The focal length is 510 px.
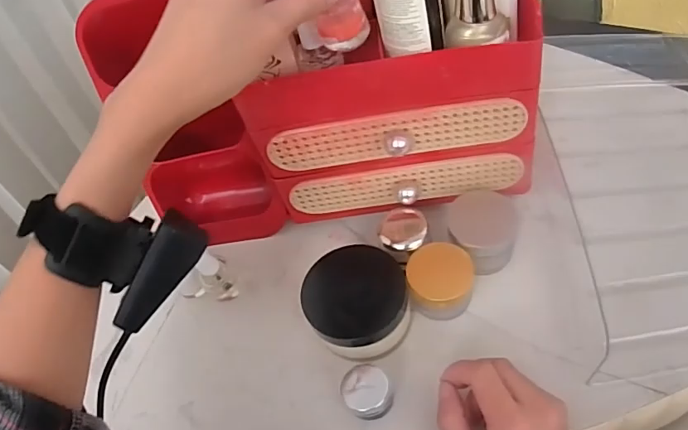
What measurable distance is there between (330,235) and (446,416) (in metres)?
0.20

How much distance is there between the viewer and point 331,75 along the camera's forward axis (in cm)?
33.5

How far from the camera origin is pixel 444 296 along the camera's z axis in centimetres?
36.2

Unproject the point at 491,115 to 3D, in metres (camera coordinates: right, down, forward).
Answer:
(0.105, -0.072, 0.349)

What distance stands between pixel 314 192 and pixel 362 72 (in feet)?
0.40

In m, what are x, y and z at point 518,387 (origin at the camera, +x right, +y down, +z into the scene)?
(0.110, 0.107, 0.292)

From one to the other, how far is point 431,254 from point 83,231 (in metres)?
0.25

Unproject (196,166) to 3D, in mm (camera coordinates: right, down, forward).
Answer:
(-143, -48, 481)

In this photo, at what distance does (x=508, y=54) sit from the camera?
0.31 metres

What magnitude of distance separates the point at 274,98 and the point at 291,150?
0.155ft

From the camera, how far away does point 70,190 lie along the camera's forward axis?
8.46 inches

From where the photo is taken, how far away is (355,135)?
1.202ft

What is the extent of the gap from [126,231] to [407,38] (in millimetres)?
205

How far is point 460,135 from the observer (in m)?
0.36

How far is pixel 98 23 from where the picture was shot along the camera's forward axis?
0.34 metres

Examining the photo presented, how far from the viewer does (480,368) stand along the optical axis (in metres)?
0.30

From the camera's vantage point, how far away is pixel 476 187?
0.41 m
